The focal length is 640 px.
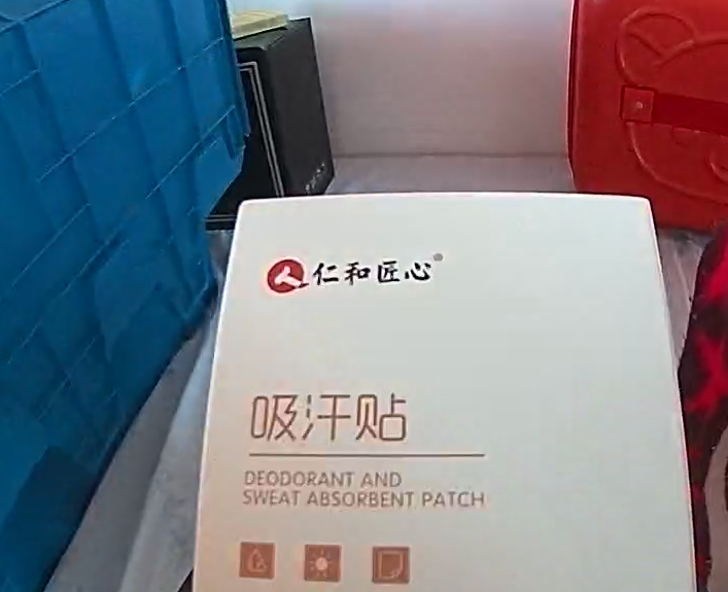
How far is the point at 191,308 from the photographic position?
1.450 ft

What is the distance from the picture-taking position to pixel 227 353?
10.5 cm

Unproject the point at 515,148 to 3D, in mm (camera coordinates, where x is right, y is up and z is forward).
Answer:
(159, 161, 660)

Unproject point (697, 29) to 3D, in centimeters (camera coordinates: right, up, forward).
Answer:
(23.3, 20.4, 38.9)

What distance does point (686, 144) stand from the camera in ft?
1.446

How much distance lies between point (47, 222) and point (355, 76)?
0.453 metres

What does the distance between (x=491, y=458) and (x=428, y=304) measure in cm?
2.7

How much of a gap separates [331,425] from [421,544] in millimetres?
23

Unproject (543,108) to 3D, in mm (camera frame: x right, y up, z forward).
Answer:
(180, 199, 624)

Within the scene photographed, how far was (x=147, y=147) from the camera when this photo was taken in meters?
0.335

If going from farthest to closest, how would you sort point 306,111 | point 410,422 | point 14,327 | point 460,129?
point 460,129 → point 306,111 → point 14,327 → point 410,422

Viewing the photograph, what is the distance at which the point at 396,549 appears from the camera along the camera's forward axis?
84 mm

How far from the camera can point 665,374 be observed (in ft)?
0.300

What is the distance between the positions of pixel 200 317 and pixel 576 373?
0.405 metres

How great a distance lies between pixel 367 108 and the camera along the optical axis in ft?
2.203

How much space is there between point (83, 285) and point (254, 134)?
280 millimetres

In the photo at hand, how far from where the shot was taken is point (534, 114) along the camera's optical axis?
63.0cm

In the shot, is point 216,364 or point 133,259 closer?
point 216,364

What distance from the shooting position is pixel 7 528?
10.35 inches

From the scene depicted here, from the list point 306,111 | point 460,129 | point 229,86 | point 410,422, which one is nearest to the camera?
point 410,422

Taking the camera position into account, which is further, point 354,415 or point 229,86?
point 229,86

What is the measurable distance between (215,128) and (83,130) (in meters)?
0.133

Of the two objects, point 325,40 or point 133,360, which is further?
point 325,40
